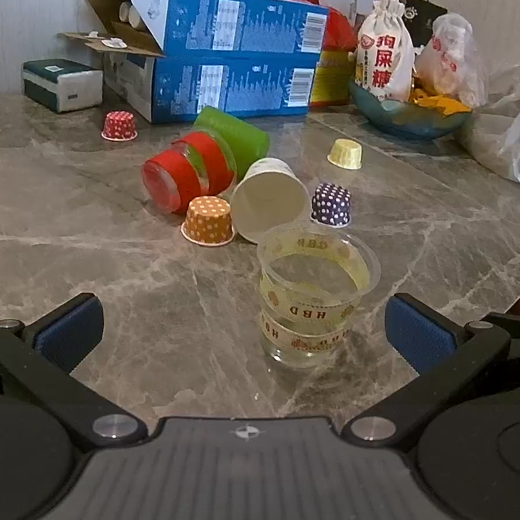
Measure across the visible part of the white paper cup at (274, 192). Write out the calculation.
Physical span ≈ 6.8 cm
Opposite edges: (231, 216), (298, 179)
Apparent span = √((298 - 231)² + (216 - 179)²) = 77 px
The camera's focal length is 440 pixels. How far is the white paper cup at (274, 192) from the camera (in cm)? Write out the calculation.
Depth = focal length × physical span / apparent span = 440 × 6.8 / 77 = 38.9 cm
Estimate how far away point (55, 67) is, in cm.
66.0
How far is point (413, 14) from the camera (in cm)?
101.5
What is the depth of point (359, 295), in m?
0.247
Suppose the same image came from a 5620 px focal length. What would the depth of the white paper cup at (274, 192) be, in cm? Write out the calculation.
Depth = focal length × physical span / apparent span = 5620 × 6.8 / 77 = 496.3 cm
